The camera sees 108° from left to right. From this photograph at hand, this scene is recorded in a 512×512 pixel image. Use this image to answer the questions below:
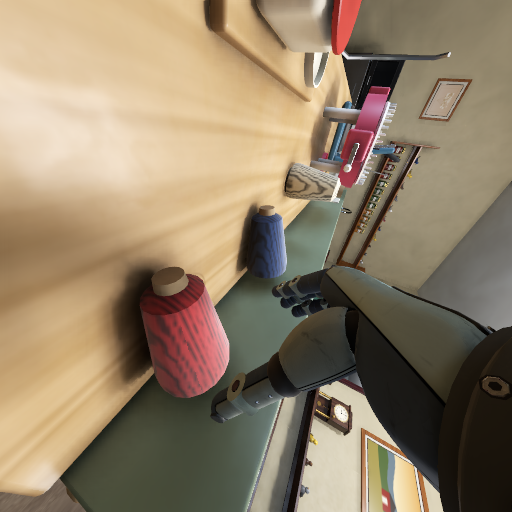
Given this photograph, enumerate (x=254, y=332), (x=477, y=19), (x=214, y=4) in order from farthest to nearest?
(x=477, y=19) → (x=254, y=332) → (x=214, y=4)

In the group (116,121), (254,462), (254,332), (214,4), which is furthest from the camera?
(254,332)

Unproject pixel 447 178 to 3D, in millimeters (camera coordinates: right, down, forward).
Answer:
(2455, -994, 2365)

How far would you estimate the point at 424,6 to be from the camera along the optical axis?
1.867 metres

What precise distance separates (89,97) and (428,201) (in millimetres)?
3548

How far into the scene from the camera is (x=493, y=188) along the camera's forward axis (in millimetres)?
2233

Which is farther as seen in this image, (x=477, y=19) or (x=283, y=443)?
(x=477, y=19)

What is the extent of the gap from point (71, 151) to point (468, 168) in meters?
3.584

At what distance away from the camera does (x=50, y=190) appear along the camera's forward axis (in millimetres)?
92

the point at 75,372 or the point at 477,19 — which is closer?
the point at 75,372

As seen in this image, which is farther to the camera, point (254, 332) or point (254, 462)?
point (254, 332)

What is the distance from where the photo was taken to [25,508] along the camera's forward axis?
1092mm

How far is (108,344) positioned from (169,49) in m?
0.220

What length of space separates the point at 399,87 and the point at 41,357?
3451mm

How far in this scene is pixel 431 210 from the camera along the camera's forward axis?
2581mm

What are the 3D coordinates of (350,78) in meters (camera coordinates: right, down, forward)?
(0.987, -1.854, 1.926)

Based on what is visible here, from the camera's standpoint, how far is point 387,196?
2.726 meters

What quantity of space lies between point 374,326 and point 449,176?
137.47 inches

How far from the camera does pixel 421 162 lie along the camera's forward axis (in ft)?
7.879

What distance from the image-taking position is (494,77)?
6.168ft

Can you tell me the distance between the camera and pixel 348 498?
1.232m

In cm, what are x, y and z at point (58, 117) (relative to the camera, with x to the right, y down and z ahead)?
(-9.3, -6.5, 8.7)

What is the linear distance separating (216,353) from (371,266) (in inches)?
148.20
